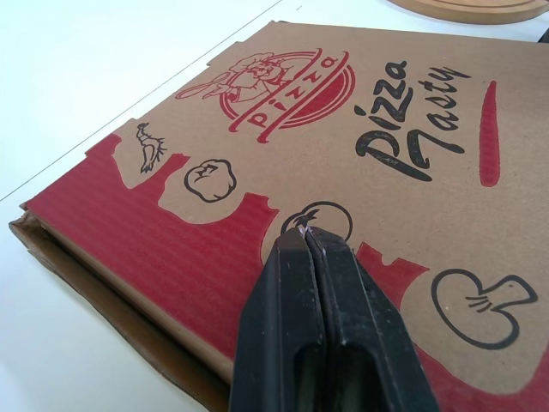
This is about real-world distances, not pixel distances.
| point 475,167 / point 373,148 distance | 1.4 inches |
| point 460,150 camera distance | 4.7 inches |
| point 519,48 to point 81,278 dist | 8.4 inches |
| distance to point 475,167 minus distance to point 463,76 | -1.4 inches |
